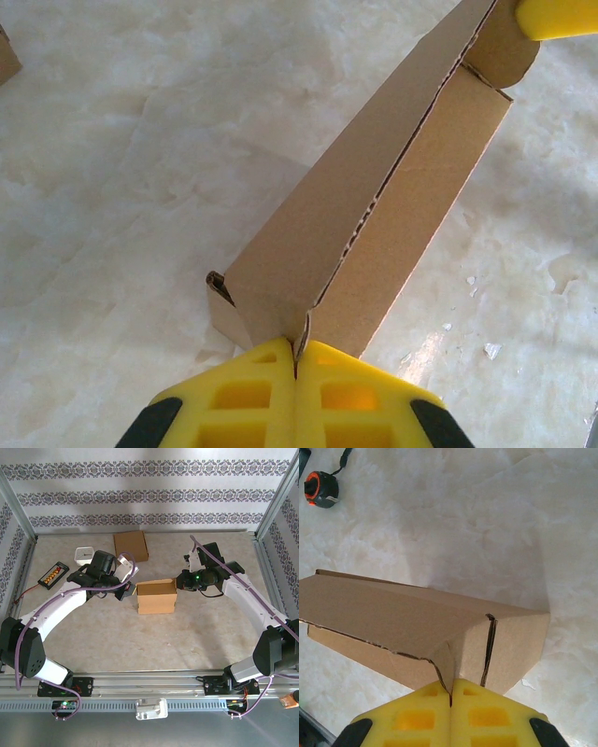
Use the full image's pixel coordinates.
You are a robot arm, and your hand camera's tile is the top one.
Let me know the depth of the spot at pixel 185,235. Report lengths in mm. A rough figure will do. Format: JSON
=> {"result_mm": 267}
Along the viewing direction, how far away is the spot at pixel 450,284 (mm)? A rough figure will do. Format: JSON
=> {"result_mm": 303}
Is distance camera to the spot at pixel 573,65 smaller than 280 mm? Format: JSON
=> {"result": false}
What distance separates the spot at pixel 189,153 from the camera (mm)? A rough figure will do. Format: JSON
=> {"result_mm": 287}
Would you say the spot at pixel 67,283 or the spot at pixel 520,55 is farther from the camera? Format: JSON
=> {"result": "spot at pixel 67,283"}
